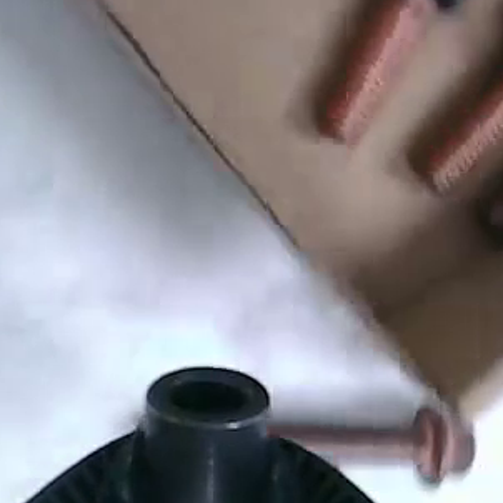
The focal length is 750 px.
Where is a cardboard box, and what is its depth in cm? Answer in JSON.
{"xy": [237, 37], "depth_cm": 15.0}
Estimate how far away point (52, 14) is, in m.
0.146
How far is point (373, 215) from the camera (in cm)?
16.1
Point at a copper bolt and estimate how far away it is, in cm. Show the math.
Location: (403, 12)
Edge pixels: (352, 47), (395, 73)
Size in the image = √((395 - 352)² + (73 - 47)²) = 50 px
Physical size ≈ 1.0 cm
Depth = focal length × physical size / size in the image = 750 × 1.0 / 50 = 15.0 cm
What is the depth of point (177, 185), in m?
0.157
